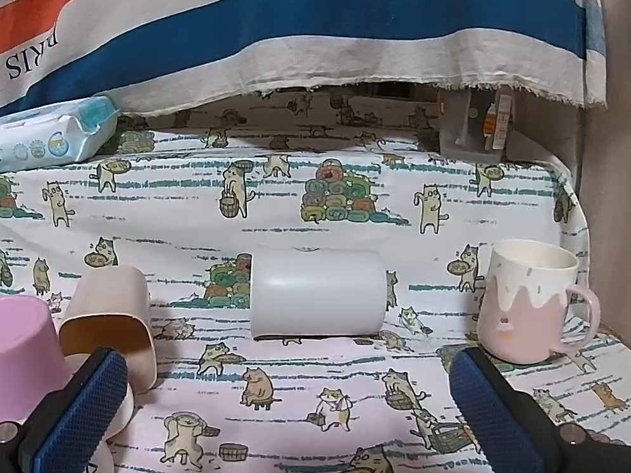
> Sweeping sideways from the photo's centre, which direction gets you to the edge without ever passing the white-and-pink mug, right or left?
left
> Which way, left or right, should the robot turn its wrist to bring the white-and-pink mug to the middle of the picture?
right
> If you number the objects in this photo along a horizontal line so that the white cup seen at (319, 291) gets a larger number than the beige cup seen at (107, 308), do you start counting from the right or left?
left
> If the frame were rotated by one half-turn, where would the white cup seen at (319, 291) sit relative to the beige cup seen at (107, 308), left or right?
left
